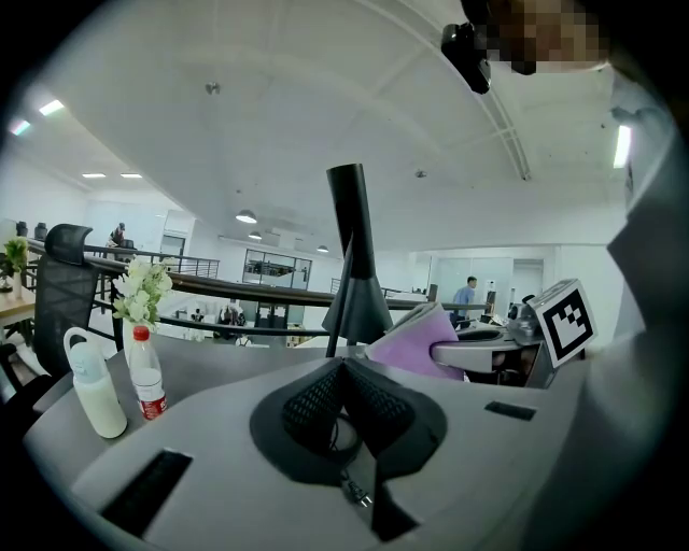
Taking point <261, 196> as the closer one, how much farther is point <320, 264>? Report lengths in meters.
3.15 m farther.

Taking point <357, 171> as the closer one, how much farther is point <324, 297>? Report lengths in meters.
0.72 m farther.

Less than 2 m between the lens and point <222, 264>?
No.

